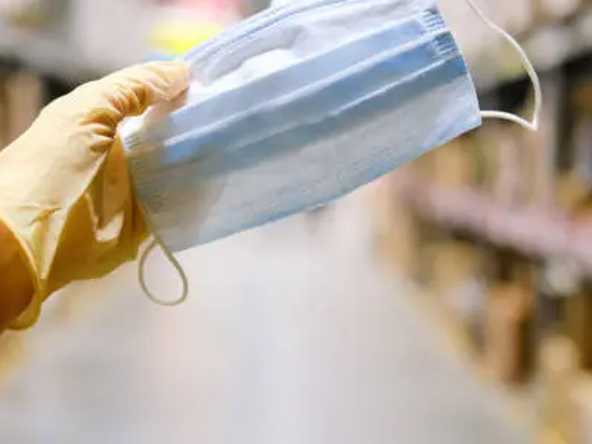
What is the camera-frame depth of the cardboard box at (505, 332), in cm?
363.1
